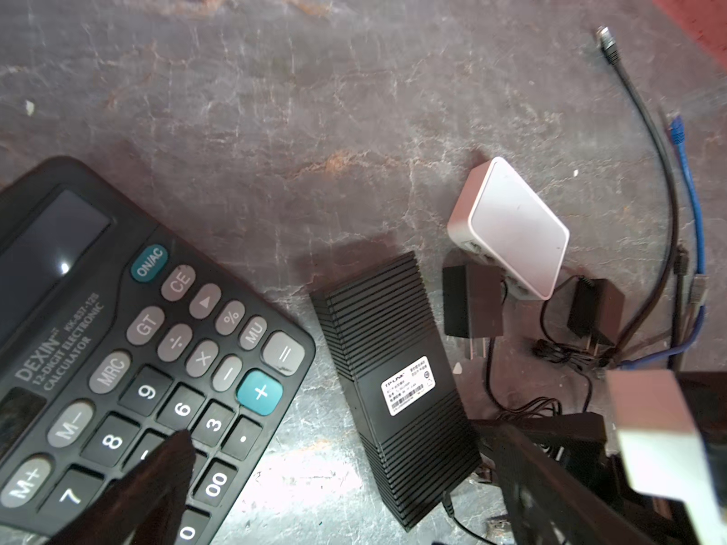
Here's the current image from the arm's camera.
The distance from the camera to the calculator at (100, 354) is 12 centimeters.
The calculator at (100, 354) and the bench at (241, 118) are 14 centimeters apart.
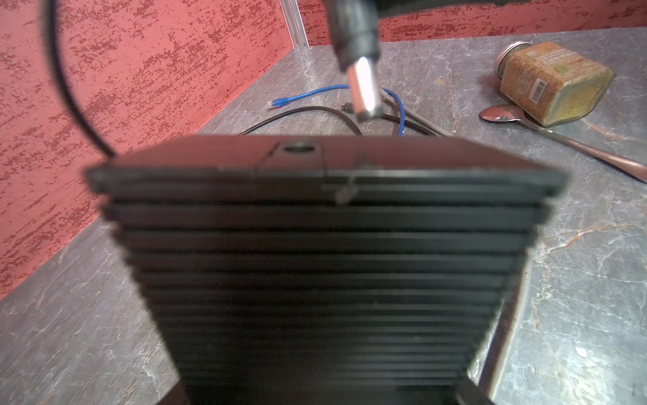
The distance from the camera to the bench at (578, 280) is 17 centimeters.
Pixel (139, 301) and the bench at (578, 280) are 43 centimeters apart.
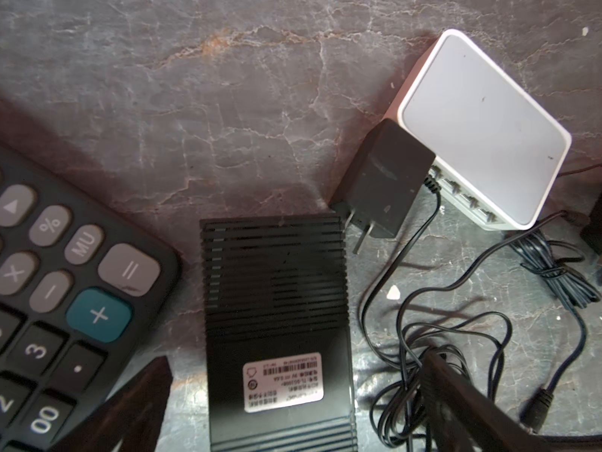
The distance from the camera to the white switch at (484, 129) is 15 centimeters.
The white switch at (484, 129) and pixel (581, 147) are 11 centimeters apart.
